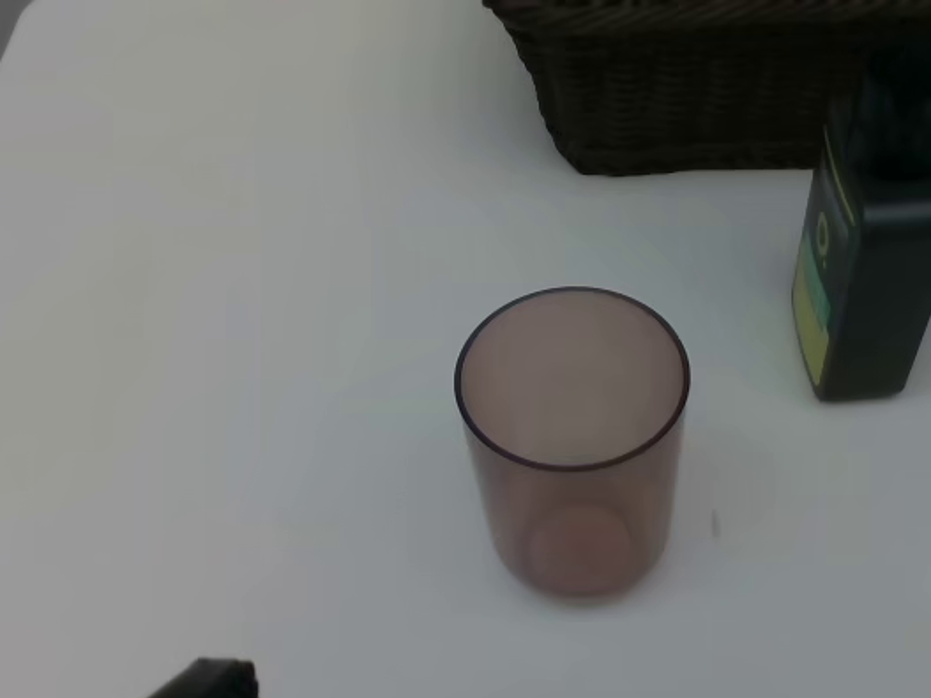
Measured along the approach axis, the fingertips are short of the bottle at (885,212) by 9 inches.
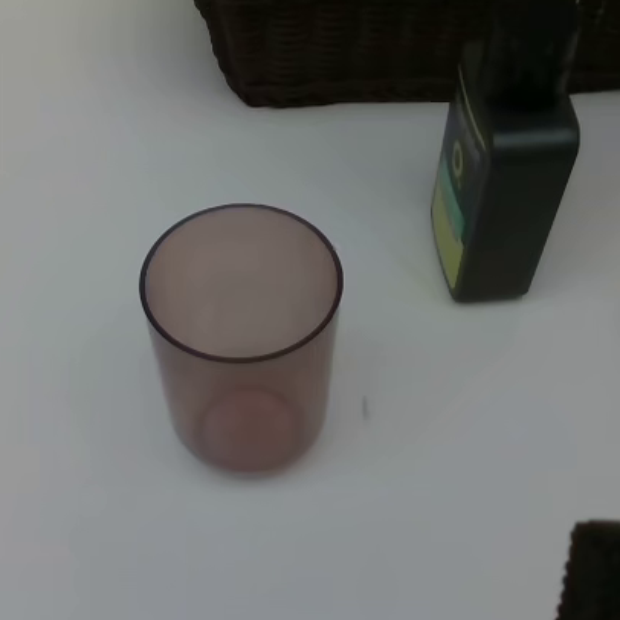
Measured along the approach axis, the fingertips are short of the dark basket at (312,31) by 15 inches.
